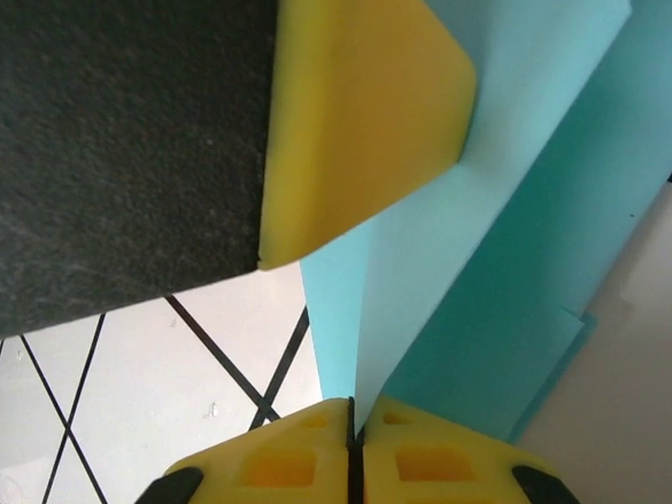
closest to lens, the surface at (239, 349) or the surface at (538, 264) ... The surface at (538, 264).
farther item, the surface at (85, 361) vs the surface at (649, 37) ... The surface at (85, 361).
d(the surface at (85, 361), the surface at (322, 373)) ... 14.2 cm.
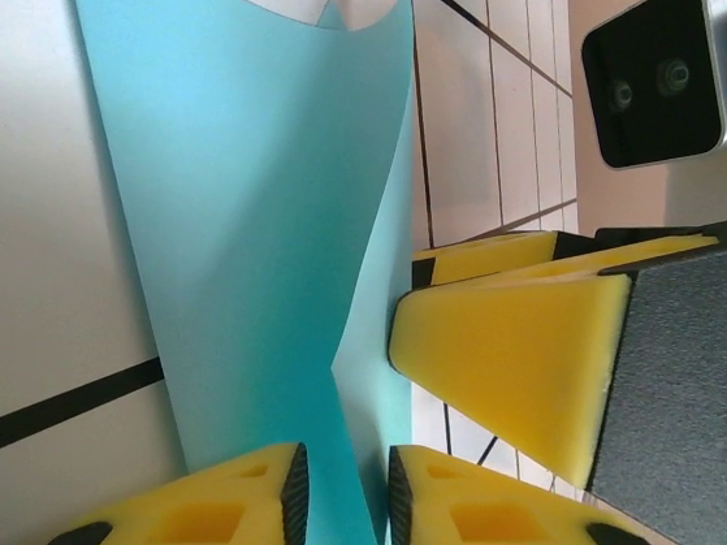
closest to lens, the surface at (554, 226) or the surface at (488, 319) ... The surface at (488, 319).
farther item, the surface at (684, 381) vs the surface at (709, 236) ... The surface at (709, 236).
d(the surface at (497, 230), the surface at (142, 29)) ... 21.3 cm.
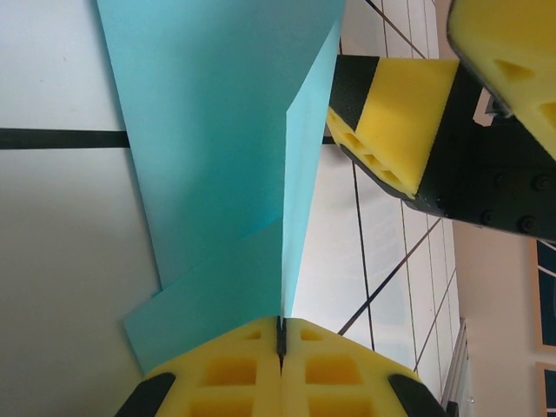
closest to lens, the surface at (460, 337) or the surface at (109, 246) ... The surface at (109, 246).
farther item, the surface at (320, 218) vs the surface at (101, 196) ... The surface at (320, 218).
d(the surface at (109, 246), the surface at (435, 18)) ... 58.0 cm.
